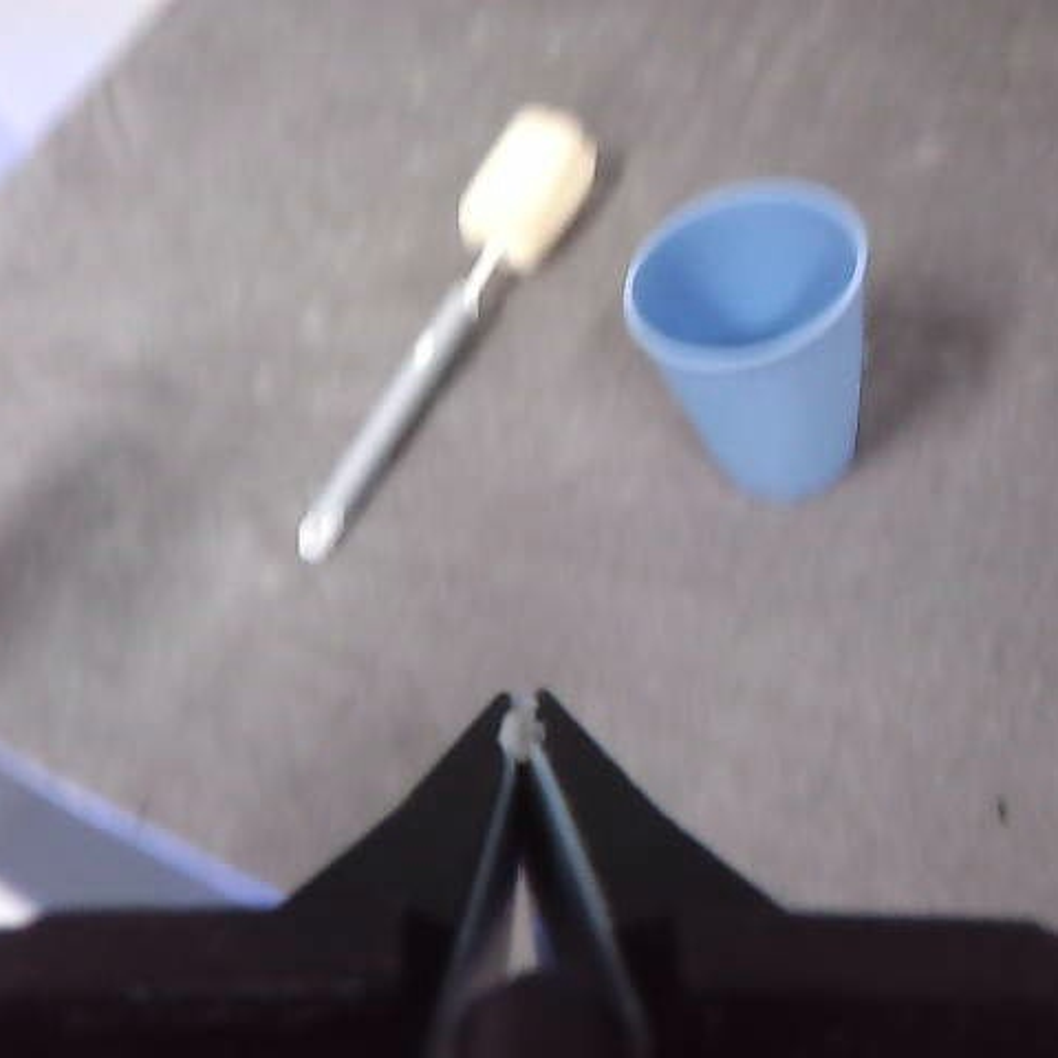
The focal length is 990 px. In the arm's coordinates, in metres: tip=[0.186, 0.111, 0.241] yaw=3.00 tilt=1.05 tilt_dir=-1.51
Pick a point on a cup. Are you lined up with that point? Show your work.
Cup: at (743, 307)
Going straight down, the gripper lands at: (760, 1041)
Offset right in the picture ≈ 0.037 m
Offset up in the picture ≈ 0.246 m
Picture right, in the arm's axes = (cos(yaw), sin(yaw)) = (cos(3.00), sin(3.00)) = (-0.990, 0.141)
Picture up, in the arm's axes = (-sin(yaw), cos(yaw)) = (-0.141, -0.990)
Move = offset right × picture right + offset up × picture up = 0.037 × (-0.990, 0.141) + 0.246 × (-0.141, -0.990) = (-0.071, -0.238) m
Goal = tip + move = (0.186, 0.111) + (-0.071, -0.238) = (0.115, -0.127) m
Length of the move = √((-0.071)² + (-0.238)²) = 0.248 m
Lined up (within 0.02 m)? 0.248 ≥ 0.02, so no
